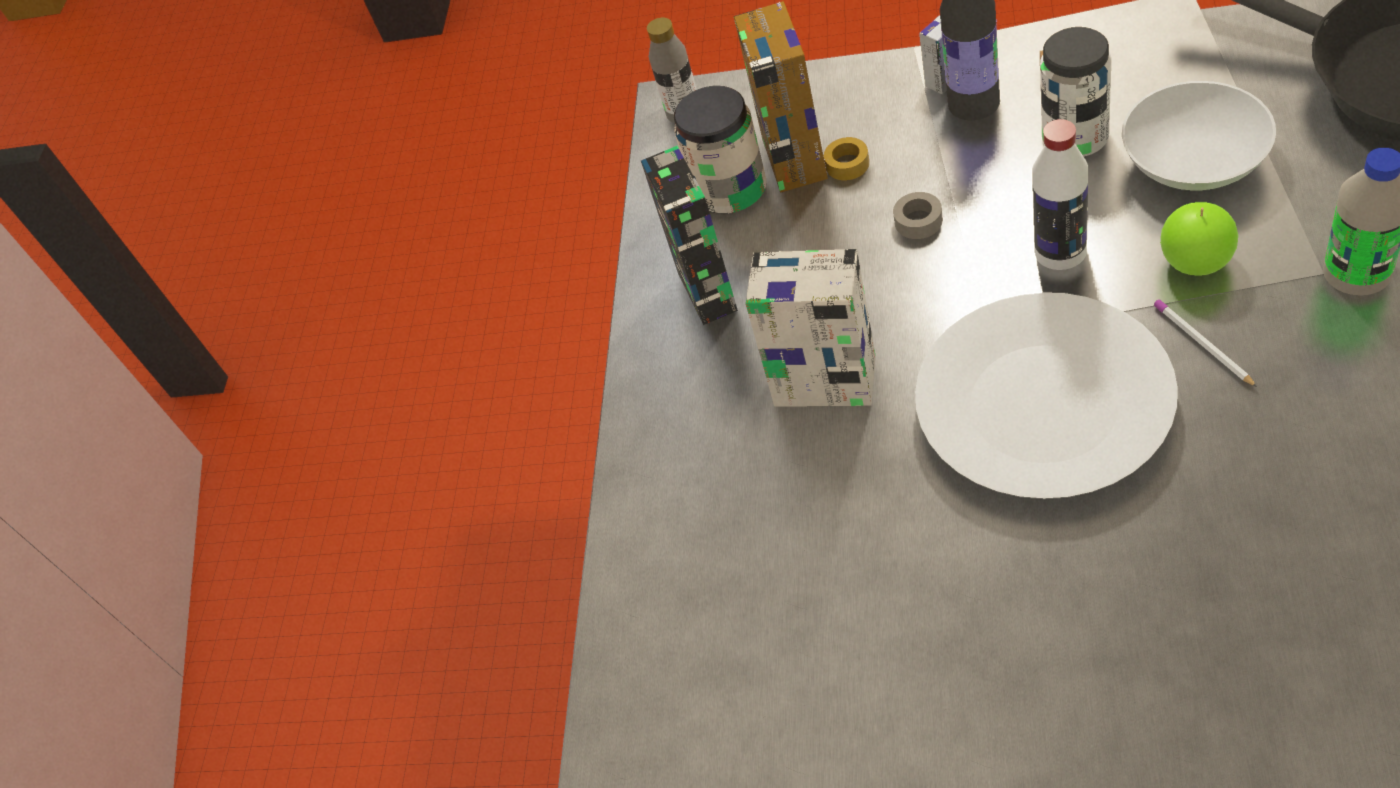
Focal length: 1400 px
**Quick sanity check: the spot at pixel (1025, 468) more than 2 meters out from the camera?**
No.

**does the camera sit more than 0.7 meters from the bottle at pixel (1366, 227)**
Yes.

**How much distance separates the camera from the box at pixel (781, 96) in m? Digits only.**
1.50

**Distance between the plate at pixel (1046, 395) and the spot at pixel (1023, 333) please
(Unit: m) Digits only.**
0.08

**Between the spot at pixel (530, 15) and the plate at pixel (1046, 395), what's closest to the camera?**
plate at pixel (1046, 395)

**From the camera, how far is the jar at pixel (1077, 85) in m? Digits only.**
1.46

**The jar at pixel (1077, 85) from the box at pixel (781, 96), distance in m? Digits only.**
0.31

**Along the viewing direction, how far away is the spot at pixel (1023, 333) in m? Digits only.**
1.41

